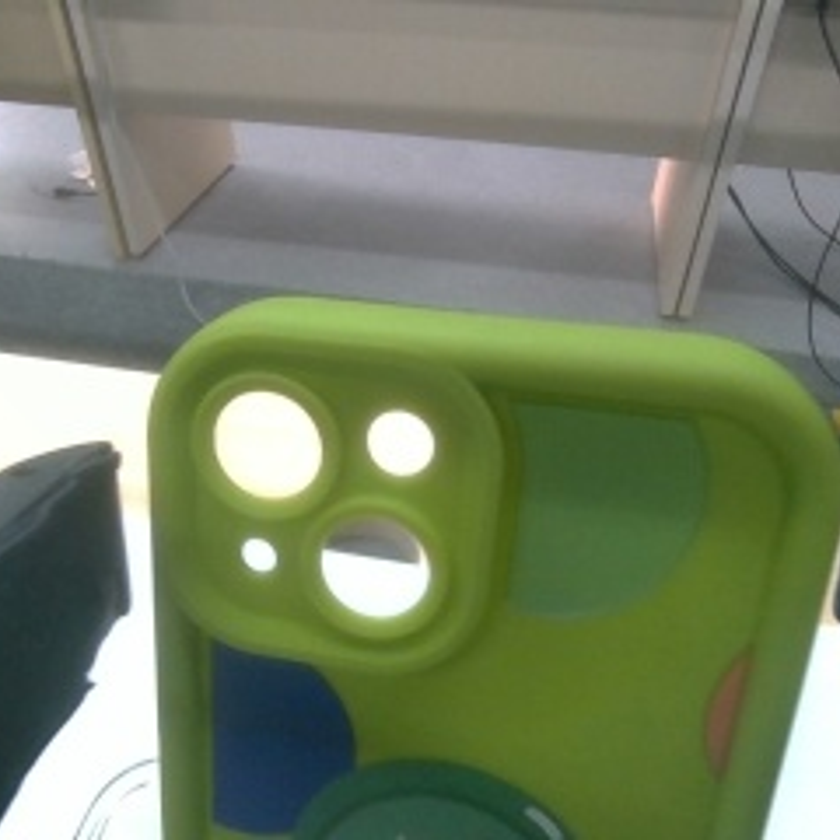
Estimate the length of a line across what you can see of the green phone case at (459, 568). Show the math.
Actual span ≈ 7.5 cm
Endpoints: (155, 568), (831, 568)
Span in pixels = 831 - 155 = 676 px
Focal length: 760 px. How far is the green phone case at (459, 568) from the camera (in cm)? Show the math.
Depth = focal length · actual span / span in pixels = 760 · 7.5 / 676 = 8.4 cm
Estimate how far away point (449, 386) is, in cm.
8.2
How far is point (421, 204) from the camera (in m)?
1.876
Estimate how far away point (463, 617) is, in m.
0.088
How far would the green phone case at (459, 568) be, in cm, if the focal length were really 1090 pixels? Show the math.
Depth = focal length · actual span / span in pixels = 1090 · 7.5 / 676 = 12.1 cm
